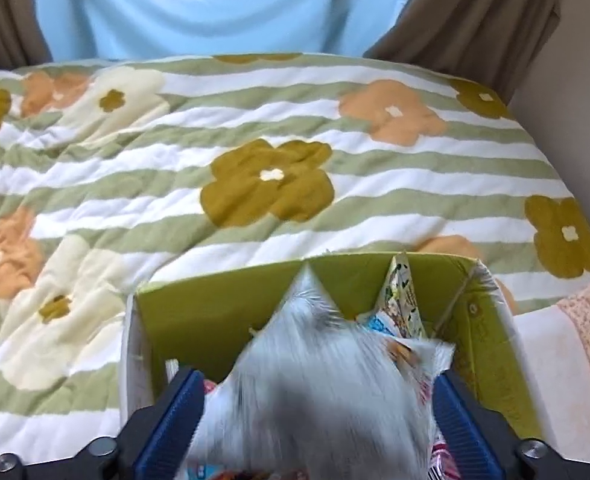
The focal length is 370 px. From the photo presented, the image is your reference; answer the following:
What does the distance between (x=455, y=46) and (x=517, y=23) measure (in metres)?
0.267

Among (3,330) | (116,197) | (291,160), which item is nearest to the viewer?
(3,330)

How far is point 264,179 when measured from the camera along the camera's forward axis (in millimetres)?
700

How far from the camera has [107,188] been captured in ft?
2.150

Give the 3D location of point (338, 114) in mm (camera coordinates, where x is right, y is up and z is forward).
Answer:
(103, 309, 871)

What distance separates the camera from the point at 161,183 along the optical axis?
0.677m

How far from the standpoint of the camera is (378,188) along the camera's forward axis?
73.0 cm

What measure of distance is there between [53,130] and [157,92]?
10.71 inches

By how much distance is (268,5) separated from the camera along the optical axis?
1119 mm

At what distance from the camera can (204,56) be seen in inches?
36.37

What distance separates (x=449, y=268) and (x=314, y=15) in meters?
1.244

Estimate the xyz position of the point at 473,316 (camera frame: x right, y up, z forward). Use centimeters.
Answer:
(13.9, -5.8, 26.2)

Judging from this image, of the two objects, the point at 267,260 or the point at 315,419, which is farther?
the point at 267,260

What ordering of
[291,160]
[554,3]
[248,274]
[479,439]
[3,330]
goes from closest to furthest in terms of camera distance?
[479,439] < [248,274] < [3,330] < [291,160] < [554,3]

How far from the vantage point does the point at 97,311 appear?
50.8 cm

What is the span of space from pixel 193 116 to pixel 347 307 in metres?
0.707

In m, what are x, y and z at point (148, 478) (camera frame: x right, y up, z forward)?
(-0.033, -0.050, 0.063)

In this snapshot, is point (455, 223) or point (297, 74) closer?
point (455, 223)

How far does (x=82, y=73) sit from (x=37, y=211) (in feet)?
1.634

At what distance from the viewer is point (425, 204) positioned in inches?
28.16

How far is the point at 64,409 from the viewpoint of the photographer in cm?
40.0

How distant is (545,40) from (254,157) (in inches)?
44.73

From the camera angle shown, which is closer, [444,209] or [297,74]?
[444,209]
